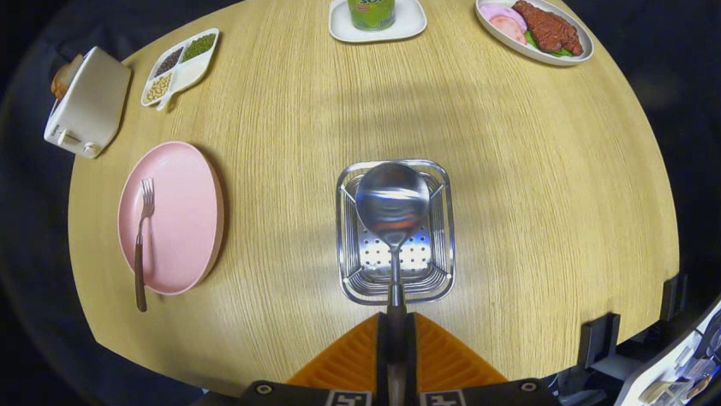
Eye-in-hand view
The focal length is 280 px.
### Give the depth of the light wooden table near 527,168 relative to the camera. (Unit: cm) Write numbers in words.
Twenty-six centimetres

### Pick the farther one: the divided white snack dish near 181,67 or the round pink plate near 172,217.
The divided white snack dish

### depth from camera for the white coaster near 408,21
(Unit: cm) Write numbers in words.
Thirty-two centimetres

